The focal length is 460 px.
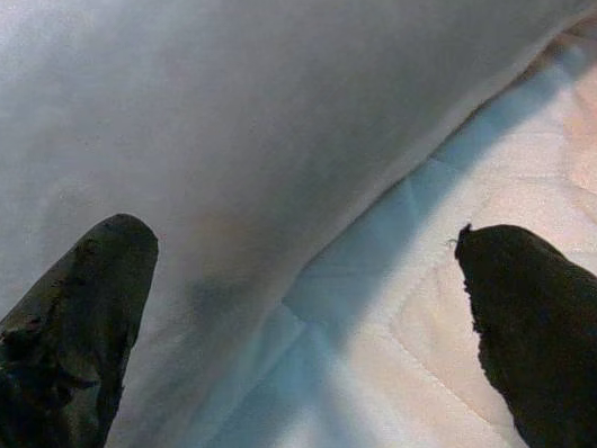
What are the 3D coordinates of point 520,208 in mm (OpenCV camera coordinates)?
(104, -7, 218)

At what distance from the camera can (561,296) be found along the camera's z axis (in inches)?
2.91

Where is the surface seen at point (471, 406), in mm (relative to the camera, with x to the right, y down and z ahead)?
(67, 71, 184)

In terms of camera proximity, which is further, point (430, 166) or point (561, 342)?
point (430, 166)

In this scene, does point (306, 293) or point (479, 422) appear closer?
point (479, 422)

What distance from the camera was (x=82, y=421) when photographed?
0.210 ft

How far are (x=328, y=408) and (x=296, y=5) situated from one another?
6.32 inches

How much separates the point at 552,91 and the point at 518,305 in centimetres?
21.3

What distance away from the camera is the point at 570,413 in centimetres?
6.8

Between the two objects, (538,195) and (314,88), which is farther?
(538,195)

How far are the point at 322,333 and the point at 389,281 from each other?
4.0 centimetres

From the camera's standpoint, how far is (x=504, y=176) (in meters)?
0.231

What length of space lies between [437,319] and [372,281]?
1.33 inches

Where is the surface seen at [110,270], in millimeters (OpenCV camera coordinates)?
(-33, 8, 78)

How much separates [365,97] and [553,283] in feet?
0.331

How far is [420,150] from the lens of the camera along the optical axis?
8.07 inches

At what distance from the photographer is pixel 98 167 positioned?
5.51 inches

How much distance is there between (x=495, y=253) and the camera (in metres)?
0.090

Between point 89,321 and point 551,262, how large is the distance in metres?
0.077

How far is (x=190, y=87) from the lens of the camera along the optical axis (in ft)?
0.468

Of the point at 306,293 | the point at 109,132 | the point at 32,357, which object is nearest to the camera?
the point at 32,357

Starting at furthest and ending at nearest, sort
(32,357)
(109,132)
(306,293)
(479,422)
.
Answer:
(306,293)
(479,422)
(109,132)
(32,357)

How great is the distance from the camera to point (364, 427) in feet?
0.632
